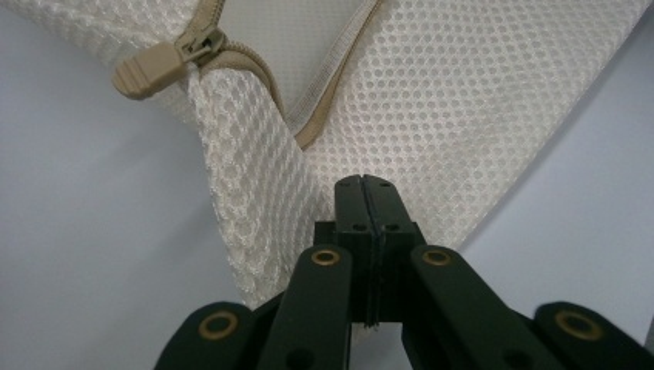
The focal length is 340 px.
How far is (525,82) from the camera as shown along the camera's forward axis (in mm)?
139

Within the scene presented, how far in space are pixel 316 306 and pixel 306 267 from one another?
0.011 metres

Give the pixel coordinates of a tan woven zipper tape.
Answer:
(327, 96)

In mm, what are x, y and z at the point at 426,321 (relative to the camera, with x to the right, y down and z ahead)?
(19, 26, 64)

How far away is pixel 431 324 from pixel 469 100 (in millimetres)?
104

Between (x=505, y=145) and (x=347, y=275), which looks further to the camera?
(x=505, y=145)

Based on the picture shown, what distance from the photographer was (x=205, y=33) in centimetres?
7.2

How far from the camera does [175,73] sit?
70mm

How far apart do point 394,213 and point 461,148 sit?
6.0 cm

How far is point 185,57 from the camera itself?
71 millimetres

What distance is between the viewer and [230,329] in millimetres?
55

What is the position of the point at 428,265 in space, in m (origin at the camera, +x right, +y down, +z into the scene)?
(0.020, 0.016, 0.067)

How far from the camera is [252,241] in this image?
82 millimetres

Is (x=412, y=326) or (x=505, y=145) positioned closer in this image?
(x=412, y=326)

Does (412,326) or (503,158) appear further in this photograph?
(503,158)

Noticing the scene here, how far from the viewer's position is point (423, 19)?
146mm

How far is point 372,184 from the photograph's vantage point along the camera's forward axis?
9.7 centimetres

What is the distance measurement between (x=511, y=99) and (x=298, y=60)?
0.330 ft
